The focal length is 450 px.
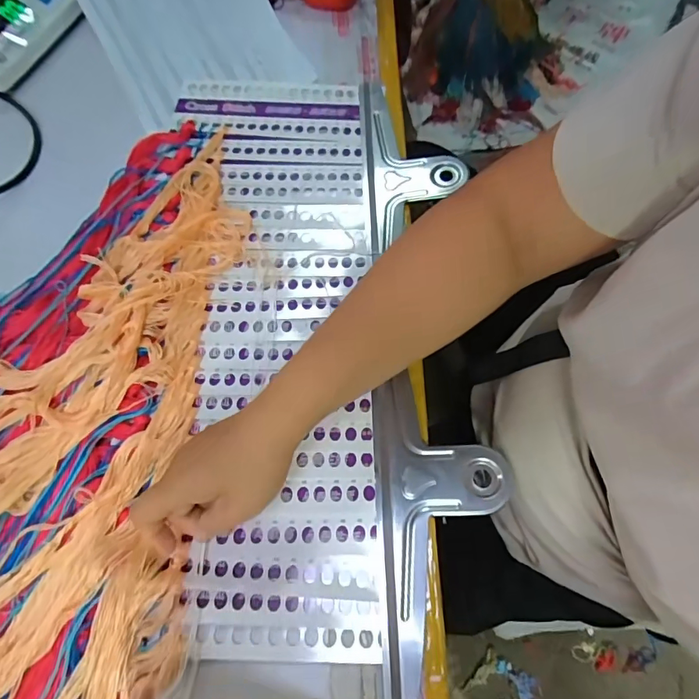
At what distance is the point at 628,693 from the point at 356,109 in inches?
41.84

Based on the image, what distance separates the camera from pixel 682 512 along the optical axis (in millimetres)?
216

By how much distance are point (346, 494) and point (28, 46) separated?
2.123 ft

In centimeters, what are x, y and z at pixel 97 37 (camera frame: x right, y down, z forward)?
(-31.8, -39.5, 56.8)

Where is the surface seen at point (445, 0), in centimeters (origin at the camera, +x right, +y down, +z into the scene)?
(24.8, -90.5, 116.5)

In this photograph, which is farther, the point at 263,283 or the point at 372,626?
the point at 263,283

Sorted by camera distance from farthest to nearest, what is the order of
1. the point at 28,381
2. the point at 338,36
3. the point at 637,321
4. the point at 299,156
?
the point at 338,36
the point at 299,156
the point at 28,381
the point at 637,321

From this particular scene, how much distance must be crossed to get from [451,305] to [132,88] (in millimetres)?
490

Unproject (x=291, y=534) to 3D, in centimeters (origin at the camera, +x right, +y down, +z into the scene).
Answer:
(-4.6, 14.6, 35.5)

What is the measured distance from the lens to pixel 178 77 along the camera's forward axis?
53.2 centimetres

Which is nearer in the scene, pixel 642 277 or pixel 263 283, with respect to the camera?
pixel 642 277

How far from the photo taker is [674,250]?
228 millimetres

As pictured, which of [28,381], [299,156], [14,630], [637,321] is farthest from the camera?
[299,156]

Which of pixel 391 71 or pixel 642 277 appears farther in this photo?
pixel 391 71

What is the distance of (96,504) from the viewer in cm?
34.8

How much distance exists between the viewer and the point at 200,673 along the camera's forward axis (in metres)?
0.32

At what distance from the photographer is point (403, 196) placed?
457mm

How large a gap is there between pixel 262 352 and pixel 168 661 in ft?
0.80

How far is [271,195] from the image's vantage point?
0.47 m

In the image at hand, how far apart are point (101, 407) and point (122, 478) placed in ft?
0.21

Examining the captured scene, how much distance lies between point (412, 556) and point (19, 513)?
31.8cm

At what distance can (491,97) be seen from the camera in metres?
1.22

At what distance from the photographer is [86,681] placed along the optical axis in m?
0.31
